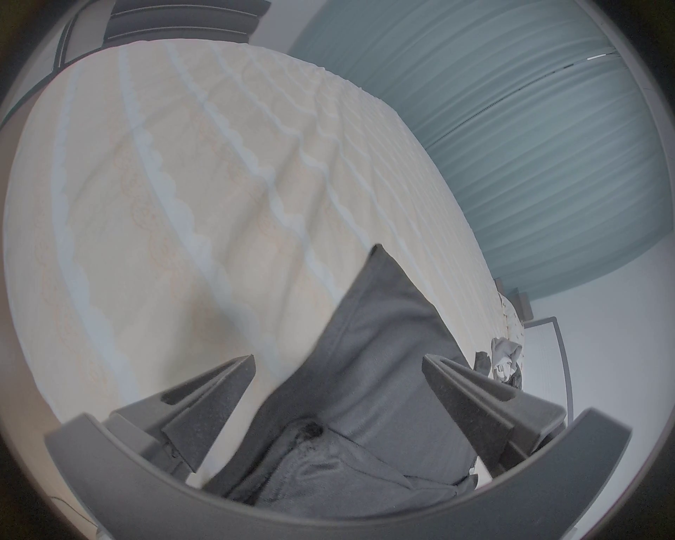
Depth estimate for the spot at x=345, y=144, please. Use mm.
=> 264mm.
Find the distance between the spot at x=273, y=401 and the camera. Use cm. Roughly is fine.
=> 10cm.
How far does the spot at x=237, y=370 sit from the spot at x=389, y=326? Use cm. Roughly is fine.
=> 15cm.
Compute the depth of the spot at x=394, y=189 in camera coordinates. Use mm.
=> 328mm.
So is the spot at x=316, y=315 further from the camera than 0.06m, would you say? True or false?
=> True.
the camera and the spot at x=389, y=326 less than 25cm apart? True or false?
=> True.
